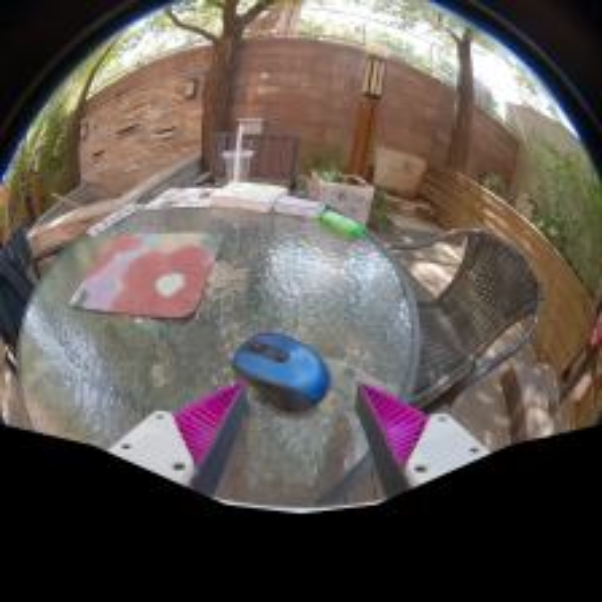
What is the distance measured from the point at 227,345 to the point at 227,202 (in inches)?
14.85

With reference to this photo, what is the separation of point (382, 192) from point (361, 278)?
124.70 inches

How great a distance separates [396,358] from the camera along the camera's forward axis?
0.818 feet

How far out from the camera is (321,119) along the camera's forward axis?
2.50 m

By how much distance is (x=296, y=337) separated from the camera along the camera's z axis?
25.7cm

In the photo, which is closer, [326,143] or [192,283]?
[192,283]

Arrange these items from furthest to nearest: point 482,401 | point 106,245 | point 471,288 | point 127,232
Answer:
point 482,401 > point 471,288 > point 127,232 > point 106,245

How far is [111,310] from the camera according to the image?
0.795ft

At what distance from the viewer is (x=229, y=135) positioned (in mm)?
976

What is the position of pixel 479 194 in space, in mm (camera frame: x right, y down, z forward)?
(2036, -1203, 1870)

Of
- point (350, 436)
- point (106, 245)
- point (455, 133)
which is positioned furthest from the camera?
point (455, 133)

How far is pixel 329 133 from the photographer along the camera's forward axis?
264.0 cm

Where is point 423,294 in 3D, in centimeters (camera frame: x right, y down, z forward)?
(88.9, -4.4, 155.7)

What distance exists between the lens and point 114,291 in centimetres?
26.7

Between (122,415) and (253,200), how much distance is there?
46.4 centimetres

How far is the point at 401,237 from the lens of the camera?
218.6 centimetres

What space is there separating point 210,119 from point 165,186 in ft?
4.08

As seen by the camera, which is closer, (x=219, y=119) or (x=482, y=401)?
(x=482, y=401)

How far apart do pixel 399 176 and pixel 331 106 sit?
1423mm

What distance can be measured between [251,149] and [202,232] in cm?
94.9

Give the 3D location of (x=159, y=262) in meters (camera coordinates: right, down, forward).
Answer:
(-0.228, -0.062, 0.326)

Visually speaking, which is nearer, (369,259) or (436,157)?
(369,259)

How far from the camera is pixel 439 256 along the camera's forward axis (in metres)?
2.04
